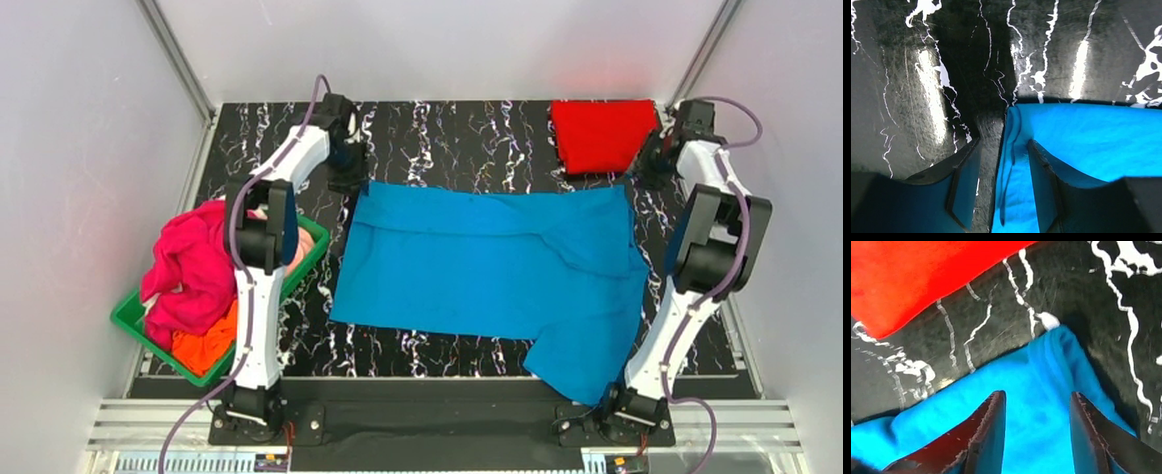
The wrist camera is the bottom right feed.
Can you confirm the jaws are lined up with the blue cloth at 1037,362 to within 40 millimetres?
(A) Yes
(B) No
(A) Yes
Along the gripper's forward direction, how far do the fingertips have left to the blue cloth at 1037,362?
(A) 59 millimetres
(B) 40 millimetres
(B) 40 millimetres
